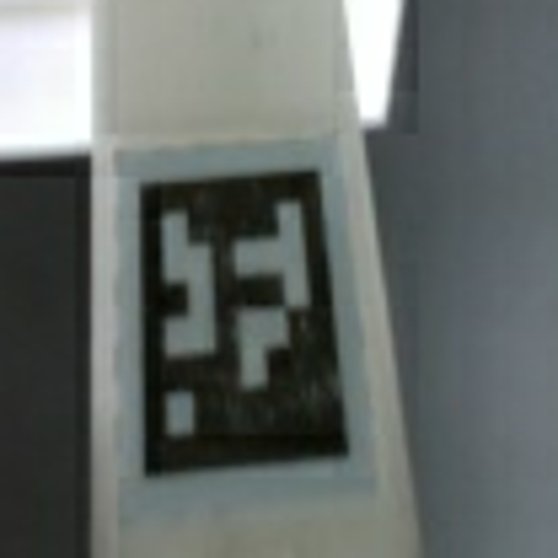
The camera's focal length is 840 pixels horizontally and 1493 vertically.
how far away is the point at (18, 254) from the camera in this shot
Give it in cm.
22.6 centimetres
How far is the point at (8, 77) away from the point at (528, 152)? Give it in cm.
14.1 centimetres
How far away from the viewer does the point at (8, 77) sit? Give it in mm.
157 millimetres
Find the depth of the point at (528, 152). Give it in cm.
23.4 centimetres
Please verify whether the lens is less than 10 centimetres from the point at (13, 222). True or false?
false
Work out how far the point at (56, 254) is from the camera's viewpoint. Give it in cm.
22.8 centimetres
